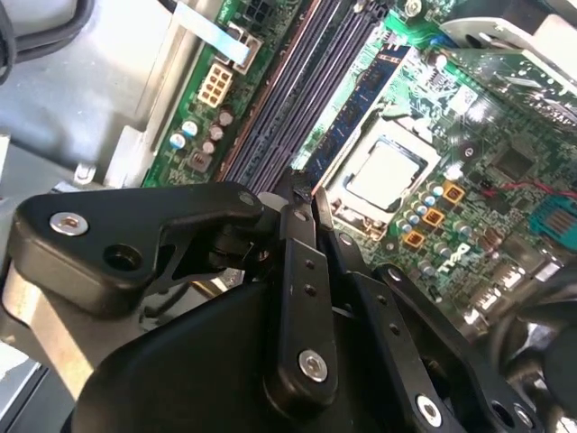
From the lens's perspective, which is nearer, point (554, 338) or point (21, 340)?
point (21, 340)

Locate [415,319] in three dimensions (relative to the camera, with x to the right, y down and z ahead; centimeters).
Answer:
(3.7, 3.0, 10.2)

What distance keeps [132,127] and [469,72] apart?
7.26 inches

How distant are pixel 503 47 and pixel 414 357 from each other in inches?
4.77

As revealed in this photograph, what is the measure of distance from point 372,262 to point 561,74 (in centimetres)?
14.8

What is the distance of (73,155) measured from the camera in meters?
0.21

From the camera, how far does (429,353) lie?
3.78 inches

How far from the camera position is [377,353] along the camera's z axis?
3.00 inches

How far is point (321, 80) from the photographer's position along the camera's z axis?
18.0cm

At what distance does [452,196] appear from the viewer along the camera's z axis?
21.4cm

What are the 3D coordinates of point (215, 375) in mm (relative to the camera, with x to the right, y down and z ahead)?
(-13, 28, 61)

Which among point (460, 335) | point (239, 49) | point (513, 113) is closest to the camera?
point (460, 335)

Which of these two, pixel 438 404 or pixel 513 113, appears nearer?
pixel 438 404

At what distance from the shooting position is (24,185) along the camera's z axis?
17.9 centimetres

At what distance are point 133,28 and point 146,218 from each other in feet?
0.49

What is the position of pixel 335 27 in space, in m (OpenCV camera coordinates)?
(0.023, -0.089, 0.168)

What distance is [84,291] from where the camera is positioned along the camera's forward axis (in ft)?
0.21

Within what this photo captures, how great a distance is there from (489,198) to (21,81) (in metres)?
0.28

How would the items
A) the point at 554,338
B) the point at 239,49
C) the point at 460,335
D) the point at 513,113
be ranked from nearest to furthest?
the point at 460,335
the point at 239,49
the point at 554,338
the point at 513,113

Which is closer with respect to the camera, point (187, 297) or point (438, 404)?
point (438, 404)

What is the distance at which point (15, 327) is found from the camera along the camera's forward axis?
0.237 ft

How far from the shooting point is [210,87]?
0.17 metres

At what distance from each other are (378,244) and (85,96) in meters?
0.20
